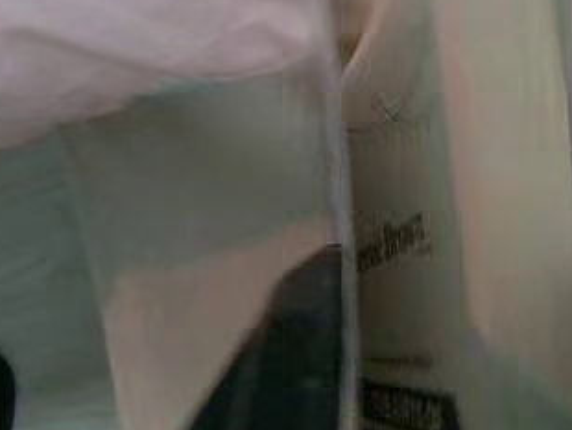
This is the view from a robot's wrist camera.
the book at 438,202 depth (from camera)	10.2cm.
the spot at pixel 502,425 distance from viewpoint	9.0cm.
distant one of the spot at pixel 159,45, the spot at pixel 486,244	The spot at pixel 159,45.
viewer distance to the spot at pixel 552,21	9.4cm.
depth of the spot at pixel 500,47	9.2cm.
range to the spot at pixel 462,309	9.5cm.
